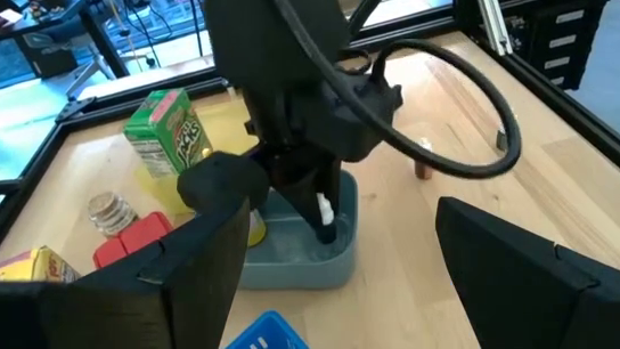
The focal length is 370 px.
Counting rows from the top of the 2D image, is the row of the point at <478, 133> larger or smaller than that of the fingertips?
The row number is smaller for the point at <478, 133>.
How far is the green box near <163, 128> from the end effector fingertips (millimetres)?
317 millimetres in a straight line.
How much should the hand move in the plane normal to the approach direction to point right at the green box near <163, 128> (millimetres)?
To line the gripper up with the green box near <163, 128> in its own frame, it should move 160 millimetres to the left and 56 millimetres down.
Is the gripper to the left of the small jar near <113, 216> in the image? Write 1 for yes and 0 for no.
0
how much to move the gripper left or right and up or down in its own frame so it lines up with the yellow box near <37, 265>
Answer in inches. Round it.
Go 8 inches to the left and 4 inches down.
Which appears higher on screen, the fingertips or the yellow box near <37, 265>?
In the image, the fingertips appear higher than the yellow box near <37, 265>.
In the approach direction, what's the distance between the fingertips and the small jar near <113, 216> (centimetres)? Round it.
That'd be 25 centimetres.
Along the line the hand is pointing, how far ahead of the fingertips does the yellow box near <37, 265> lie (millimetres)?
The yellow box near <37, 265> is 120 millimetres ahead.
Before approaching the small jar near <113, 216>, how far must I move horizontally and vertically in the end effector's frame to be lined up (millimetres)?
The in-plane displacement from the gripper axis to the small jar near <113, 216> amounts to 222 millimetres to the left and 151 millimetres down.
